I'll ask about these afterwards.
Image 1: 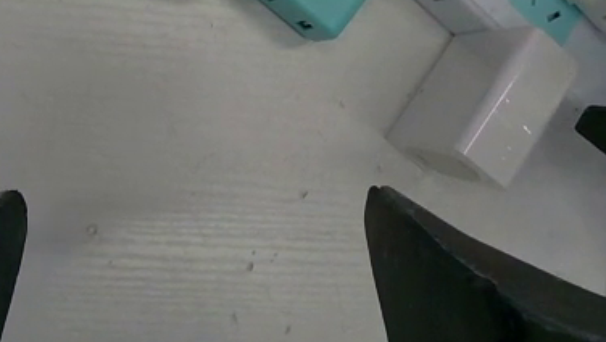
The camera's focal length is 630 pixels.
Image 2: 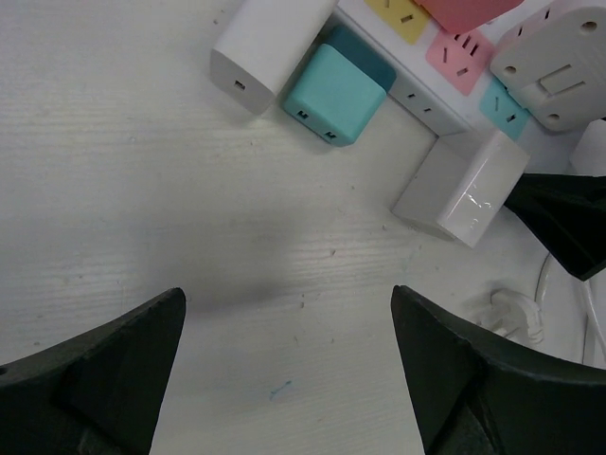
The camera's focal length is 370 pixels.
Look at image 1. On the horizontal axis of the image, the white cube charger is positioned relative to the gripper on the right.
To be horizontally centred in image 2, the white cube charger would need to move left.
